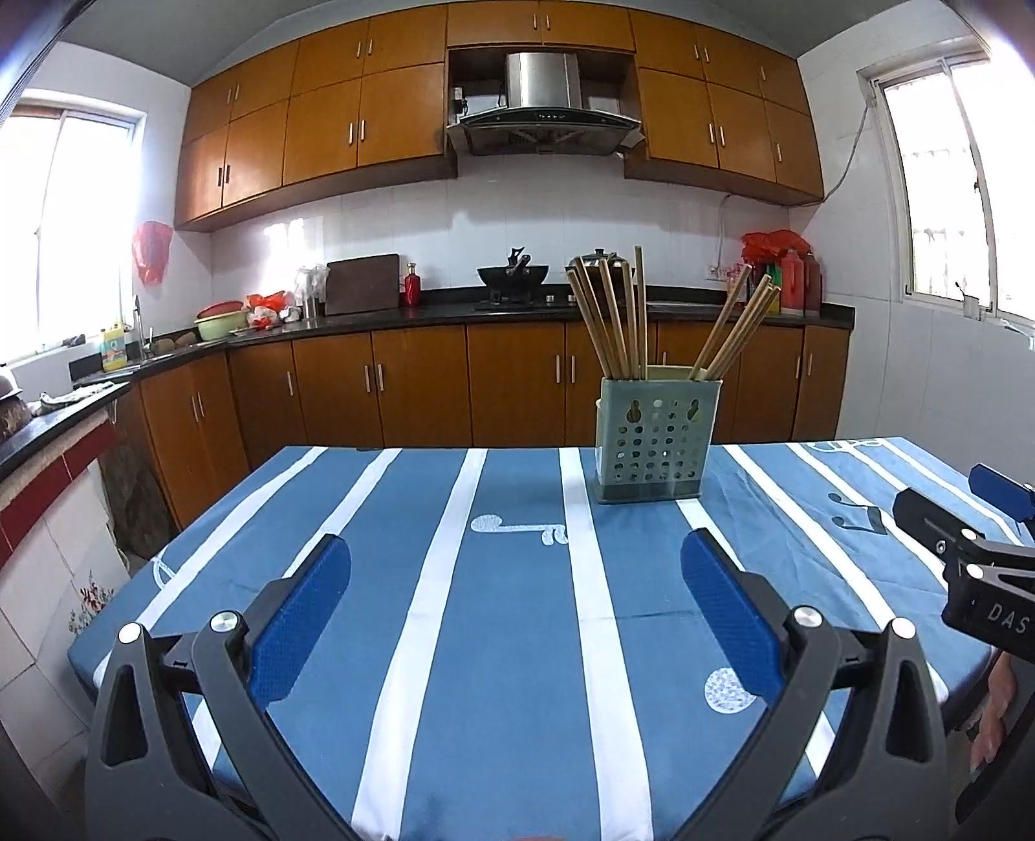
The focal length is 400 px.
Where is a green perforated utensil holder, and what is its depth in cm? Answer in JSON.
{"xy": [655, 424], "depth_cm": 39.7}
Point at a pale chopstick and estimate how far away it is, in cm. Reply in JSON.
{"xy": [634, 363], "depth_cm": 36.9}
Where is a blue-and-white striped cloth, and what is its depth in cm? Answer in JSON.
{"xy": [515, 667], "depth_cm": 22.9}
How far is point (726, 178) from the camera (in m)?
1.548
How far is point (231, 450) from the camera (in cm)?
148.4
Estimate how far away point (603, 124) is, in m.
1.320
